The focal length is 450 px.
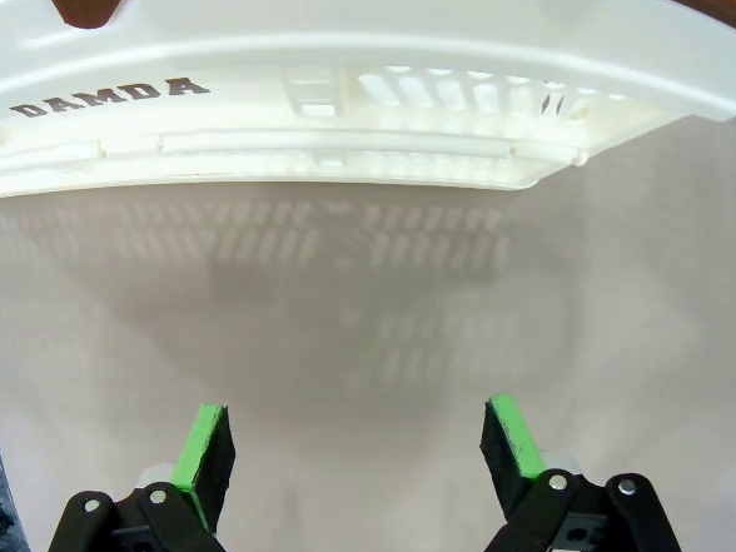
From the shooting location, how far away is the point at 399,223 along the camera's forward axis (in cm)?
24.7

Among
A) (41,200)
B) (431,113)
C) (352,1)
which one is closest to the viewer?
(352,1)

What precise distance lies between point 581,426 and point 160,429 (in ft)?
0.853

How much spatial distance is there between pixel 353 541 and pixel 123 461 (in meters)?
0.156

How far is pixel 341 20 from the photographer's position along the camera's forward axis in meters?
0.074

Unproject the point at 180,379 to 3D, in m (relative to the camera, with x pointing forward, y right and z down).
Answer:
(0.245, -0.109, 0.061)

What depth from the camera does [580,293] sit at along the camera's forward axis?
25.0 cm

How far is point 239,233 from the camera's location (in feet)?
0.803

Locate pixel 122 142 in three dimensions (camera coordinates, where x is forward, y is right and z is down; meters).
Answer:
(0.152, -0.094, -0.052)

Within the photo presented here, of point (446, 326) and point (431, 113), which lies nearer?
point (431, 113)

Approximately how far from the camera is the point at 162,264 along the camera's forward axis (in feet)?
0.800

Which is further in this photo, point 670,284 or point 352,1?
point 670,284

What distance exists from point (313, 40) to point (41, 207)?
0.259 meters

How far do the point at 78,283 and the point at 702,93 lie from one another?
12.16 inches

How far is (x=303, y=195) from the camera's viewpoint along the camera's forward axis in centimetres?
24.5

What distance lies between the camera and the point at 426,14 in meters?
0.070

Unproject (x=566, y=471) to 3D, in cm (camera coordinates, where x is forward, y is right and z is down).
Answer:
(9.6, 4.8, 4.7)

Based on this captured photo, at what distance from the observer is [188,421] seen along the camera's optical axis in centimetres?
24.6

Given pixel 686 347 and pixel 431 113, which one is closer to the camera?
pixel 431 113

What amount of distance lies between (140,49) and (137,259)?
0.629 ft

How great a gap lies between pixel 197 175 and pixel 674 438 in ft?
1.151

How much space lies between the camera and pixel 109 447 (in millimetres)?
245

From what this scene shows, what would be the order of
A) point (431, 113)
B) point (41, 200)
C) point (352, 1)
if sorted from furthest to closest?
1. point (41, 200)
2. point (431, 113)
3. point (352, 1)
